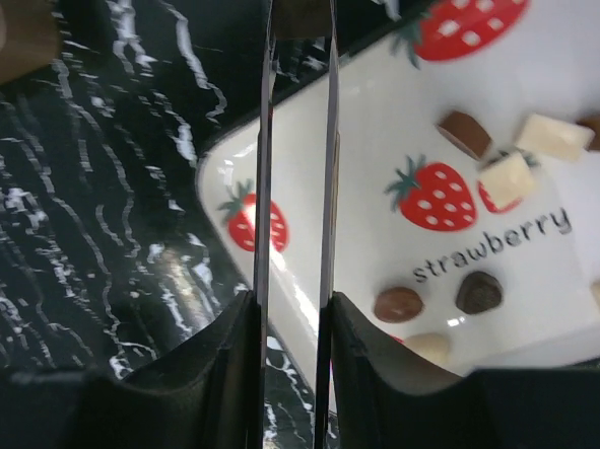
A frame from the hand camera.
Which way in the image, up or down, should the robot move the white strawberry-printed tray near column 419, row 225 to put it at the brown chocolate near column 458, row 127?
up
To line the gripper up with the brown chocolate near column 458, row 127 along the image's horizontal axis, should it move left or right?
right
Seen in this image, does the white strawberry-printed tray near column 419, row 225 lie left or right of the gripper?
right
